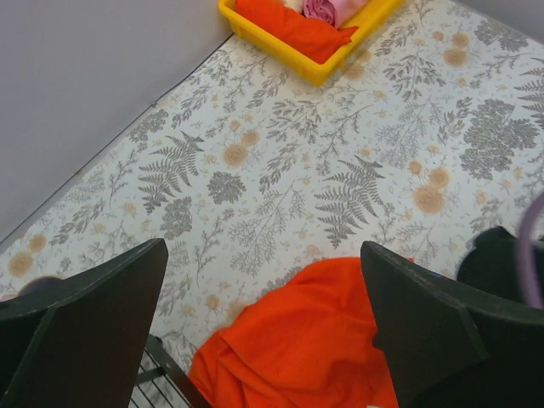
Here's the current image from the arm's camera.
Q1. What's the distance between the yellow tray @ x=289, y=59 and the surface at x=283, y=286? Round it. Write numbers in words.
A1. Thirty-seven centimetres.

Q2. Camera distance of the shirt @ x=305, y=348? Round it. Write numbers in words.
A2. Forty-one centimetres.

Q3. Let me know how far beyond the surface at x=78, y=293 the yellow tray @ x=289, y=59 sits along the viewing direction. Round it. Write numbers in words.
A3. Forty-eight centimetres.

Q4. is the surface at x=129, y=331 further away than 8.6 centimetres from cam
A4. Yes.

